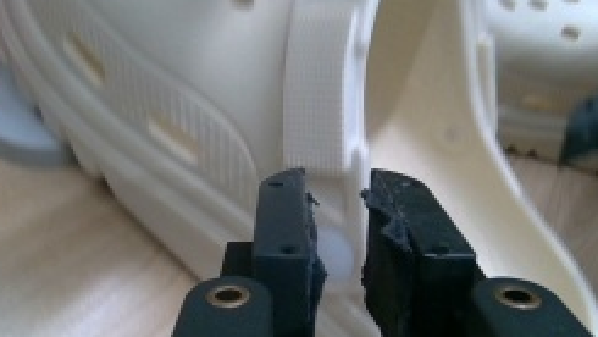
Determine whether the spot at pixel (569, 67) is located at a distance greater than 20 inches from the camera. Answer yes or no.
No

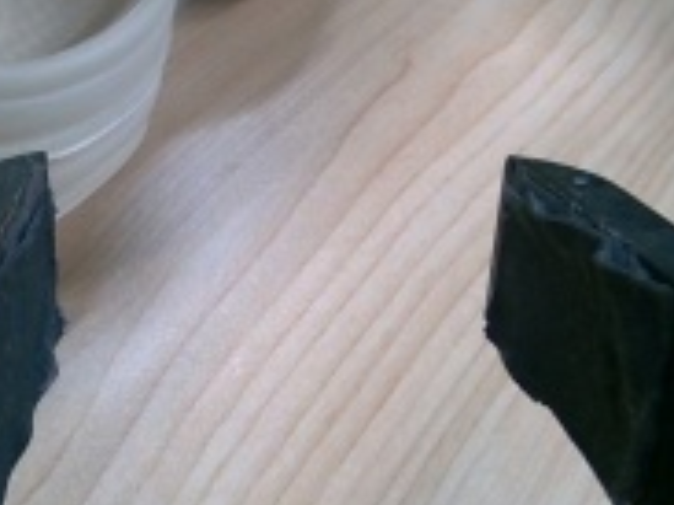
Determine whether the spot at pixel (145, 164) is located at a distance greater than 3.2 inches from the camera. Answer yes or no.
Yes

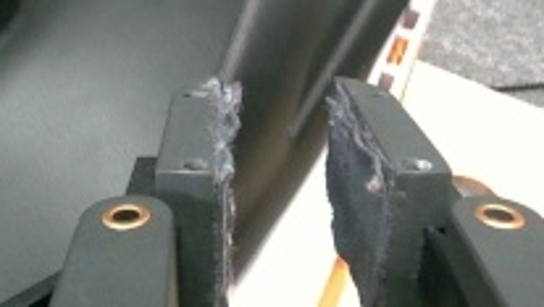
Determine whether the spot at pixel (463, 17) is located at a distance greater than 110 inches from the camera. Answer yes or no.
No

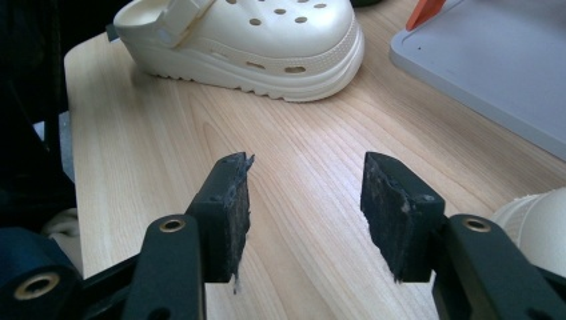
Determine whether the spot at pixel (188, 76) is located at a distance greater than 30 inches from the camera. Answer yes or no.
No

